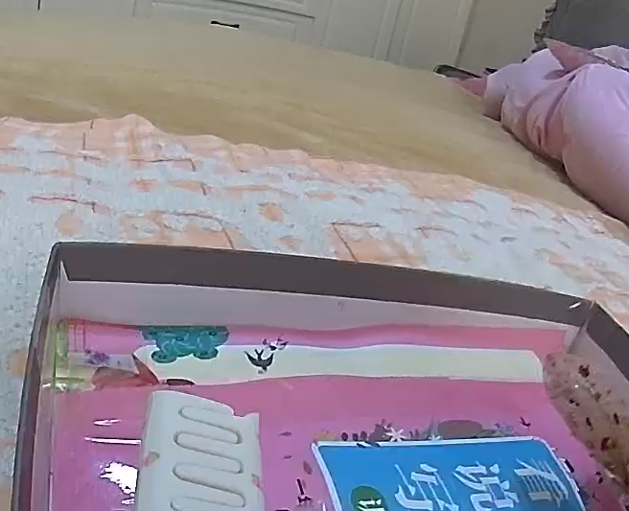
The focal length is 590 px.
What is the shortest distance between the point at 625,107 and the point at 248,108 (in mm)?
588

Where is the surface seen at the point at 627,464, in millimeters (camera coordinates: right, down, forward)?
(116, 66, 182)

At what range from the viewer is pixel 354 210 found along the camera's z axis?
0.419 metres

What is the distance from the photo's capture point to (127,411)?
0.199 metres

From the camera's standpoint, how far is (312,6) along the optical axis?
8.330ft

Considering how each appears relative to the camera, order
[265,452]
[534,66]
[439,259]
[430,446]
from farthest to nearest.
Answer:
[534,66]
[439,259]
[430,446]
[265,452]

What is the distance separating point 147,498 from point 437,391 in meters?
0.191

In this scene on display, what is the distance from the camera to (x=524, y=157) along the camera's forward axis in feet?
3.244

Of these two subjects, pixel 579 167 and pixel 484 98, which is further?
pixel 484 98

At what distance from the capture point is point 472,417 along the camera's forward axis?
254 mm

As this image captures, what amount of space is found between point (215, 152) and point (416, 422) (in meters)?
0.285

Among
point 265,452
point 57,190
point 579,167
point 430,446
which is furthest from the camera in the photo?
point 579,167

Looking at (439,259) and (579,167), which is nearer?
(439,259)

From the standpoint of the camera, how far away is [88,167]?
37.9cm

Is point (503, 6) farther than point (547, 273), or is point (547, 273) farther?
point (503, 6)

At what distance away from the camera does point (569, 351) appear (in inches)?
13.25

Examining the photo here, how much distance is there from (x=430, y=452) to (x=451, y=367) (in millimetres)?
68

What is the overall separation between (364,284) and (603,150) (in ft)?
2.357

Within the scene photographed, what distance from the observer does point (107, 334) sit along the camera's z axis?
233 millimetres

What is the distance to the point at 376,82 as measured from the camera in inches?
47.47

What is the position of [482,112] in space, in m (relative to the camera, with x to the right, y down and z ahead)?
(0.416, -0.360, 1.387)

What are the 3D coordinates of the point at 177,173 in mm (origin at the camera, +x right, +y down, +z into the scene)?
(-91, -58, 398)

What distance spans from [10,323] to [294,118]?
51.3cm
